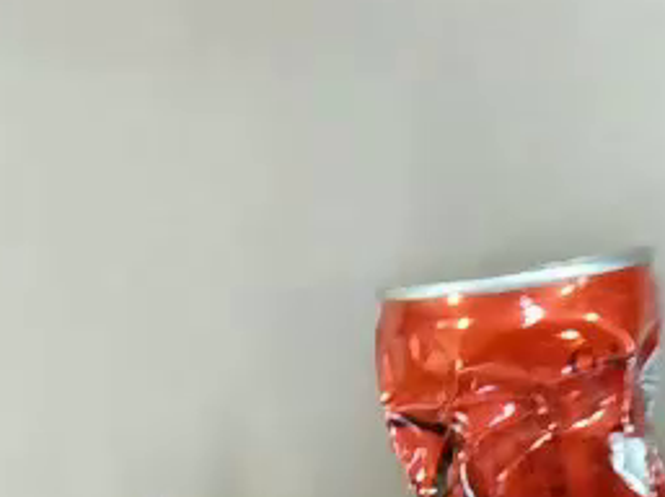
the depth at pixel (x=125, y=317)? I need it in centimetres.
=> That's 21.3 cm.
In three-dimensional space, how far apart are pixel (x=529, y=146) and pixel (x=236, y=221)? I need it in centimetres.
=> About 6.6 cm, straight-line.
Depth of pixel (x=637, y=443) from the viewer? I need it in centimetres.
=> Pixel (x=637, y=443) sits about 14.6 cm away.
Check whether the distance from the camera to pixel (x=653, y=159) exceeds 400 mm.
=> No.
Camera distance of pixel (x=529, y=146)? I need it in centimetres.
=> It's about 19.2 cm away.
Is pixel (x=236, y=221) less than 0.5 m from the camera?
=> Yes.
